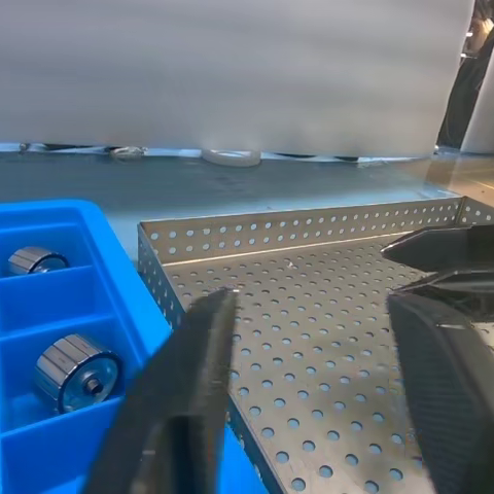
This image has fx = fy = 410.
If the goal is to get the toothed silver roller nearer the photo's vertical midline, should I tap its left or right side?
Left
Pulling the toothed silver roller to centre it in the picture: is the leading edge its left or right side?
Right
